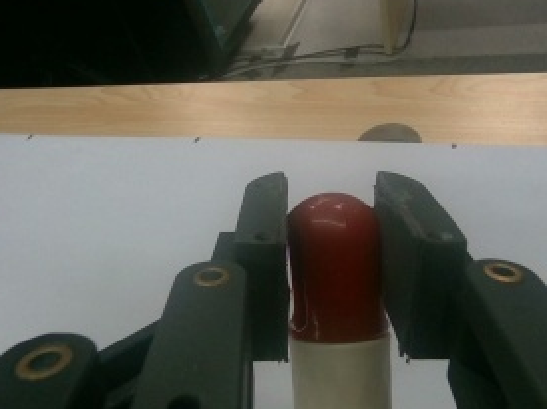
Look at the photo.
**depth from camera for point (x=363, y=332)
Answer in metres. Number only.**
0.095

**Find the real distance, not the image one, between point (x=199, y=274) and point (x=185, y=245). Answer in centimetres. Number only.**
22.5

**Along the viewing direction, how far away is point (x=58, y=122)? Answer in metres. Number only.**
0.488

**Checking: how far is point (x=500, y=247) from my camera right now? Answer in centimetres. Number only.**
22.8

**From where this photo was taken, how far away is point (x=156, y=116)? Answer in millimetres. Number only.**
442

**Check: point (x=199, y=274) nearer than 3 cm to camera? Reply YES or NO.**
NO.

